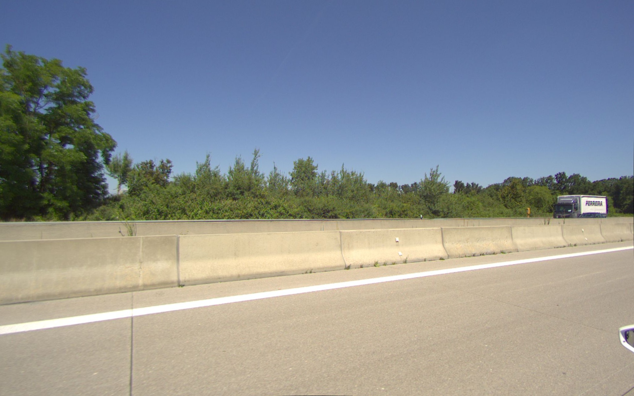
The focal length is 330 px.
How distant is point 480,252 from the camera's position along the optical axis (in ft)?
32.4

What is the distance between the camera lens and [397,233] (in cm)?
854

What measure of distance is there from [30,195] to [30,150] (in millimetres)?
3737

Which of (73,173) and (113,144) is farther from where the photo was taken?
(113,144)

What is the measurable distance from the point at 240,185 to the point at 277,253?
28.1 metres

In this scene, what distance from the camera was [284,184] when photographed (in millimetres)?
43237

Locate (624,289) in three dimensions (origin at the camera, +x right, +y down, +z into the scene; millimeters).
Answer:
(5494, 1545, 5862)

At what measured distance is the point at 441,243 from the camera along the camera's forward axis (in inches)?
366

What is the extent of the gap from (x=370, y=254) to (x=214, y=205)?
24.2 metres

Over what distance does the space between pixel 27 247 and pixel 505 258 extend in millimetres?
10188

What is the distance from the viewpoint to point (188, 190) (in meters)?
30.5

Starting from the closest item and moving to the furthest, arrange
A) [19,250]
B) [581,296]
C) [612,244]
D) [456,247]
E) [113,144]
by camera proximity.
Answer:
1. [19,250]
2. [581,296]
3. [456,247]
4. [612,244]
5. [113,144]

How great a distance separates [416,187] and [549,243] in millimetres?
34984

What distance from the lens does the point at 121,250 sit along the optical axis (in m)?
5.34

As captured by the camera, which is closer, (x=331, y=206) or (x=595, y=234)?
(x=595, y=234)

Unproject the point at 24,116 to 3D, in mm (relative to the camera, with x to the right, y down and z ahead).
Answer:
(-20737, -5679, 22834)

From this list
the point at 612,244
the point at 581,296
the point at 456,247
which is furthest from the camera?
the point at 612,244

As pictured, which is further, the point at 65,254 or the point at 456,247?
the point at 456,247

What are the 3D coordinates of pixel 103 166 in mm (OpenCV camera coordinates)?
(-21751, -3330, 32750)

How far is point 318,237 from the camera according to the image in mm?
7256

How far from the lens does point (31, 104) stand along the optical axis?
983 inches

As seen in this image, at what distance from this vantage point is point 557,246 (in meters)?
11.7

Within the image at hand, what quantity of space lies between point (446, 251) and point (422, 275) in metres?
2.96
